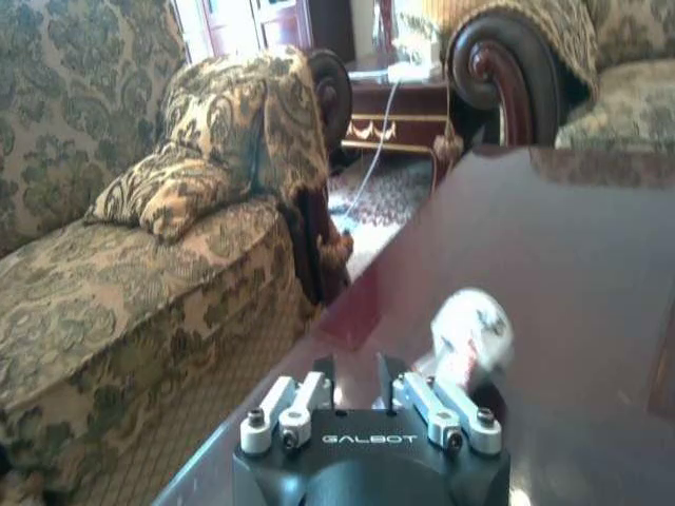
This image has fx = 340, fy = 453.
In terms of depth, which comes first from the camera: the tabletop located at (x=570, y=254) or the can located at (x=469, y=333)?
=> Between the tabletop located at (x=570, y=254) and the can located at (x=469, y=333), the one more in the foreground is the can.
In terms of depth, which comes first from the camera: pixel (x=448, y=56) or pixel (x=394, y=166)?
=> Between pixel (x=448, y=56) and pixel (x=394, y=166), the one more in the foreground is pixel (x=448, y=56).
In terms of depth, which comes first from the camera: pixel (x=655, y=331) or pixel (x=378, y=44)?
=> Between pixel (x=655, y=331) and pixel (x=378, y=44), the one more in the foreground is pixel (x=655, y=331).
In terms of depth, which comes first from the camera: pixel (x=76, y=432) or pixel (x=405, y=86)?
=> Between pixel (x=76, y=432) and pixel (x=405, y=86), the one more in the foreground is pixel (x=76, y=432).
Give me the direct distance from the can located at (x=469, y=333) to the tabletop located at (x=570, y=254).
=> Taking depth into account, the can located at (x=469, y=333) and the tabletop located at (x=570, y=254) are 8 inches apart.
How much distance separates the camera from pixel (x=615, y=25)?
=> The z-distance from the camera to pixel (x=615, y=25) is 47 inches.
